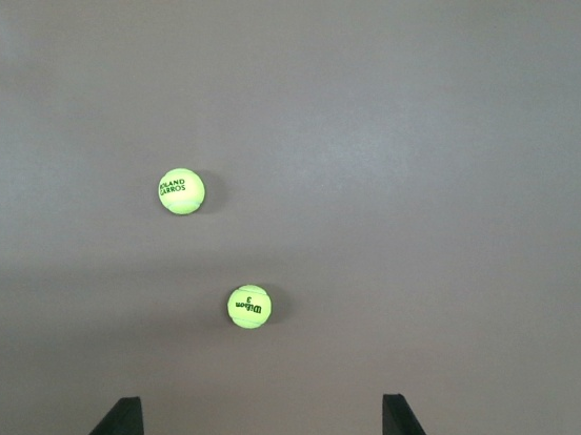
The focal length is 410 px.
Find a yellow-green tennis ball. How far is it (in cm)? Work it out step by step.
Location: (180, 186)
Opposite edges: (159, 191), (204, 191)
Span in the image = 204 - 159 = 45 px
Real span ≈ 6.6 cm
Depth = focal length * real span / span in the image = 410 * 6.6 / 45 = 60.1 cm
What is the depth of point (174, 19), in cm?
61.3
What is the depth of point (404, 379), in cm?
69.9
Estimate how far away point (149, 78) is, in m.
0.626
